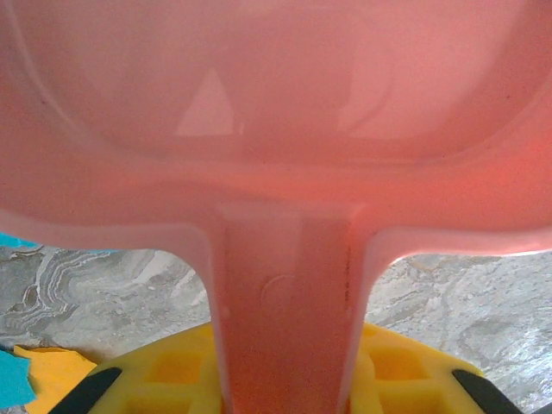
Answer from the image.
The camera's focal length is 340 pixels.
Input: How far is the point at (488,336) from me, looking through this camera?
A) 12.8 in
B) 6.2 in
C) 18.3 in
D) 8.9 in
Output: B)
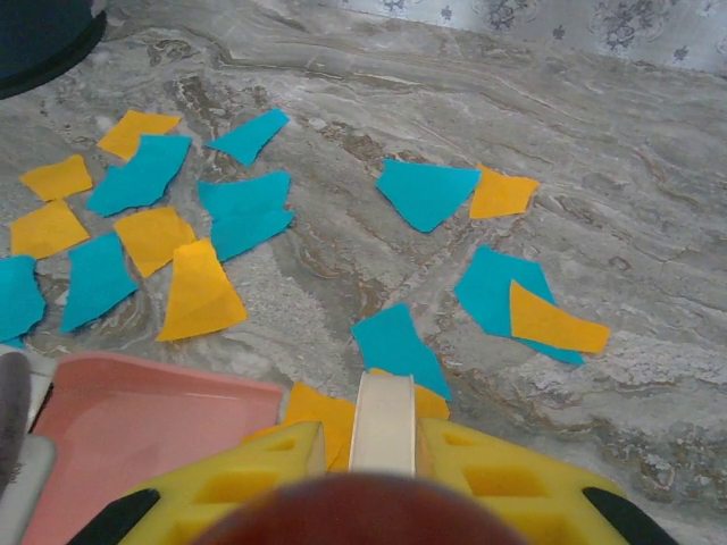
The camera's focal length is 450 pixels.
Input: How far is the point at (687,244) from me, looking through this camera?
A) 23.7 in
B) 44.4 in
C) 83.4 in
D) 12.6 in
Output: D)
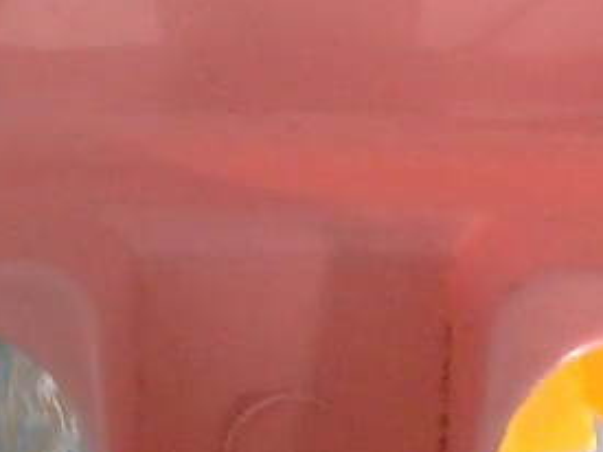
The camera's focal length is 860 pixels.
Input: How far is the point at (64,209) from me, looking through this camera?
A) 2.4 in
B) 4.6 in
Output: A)
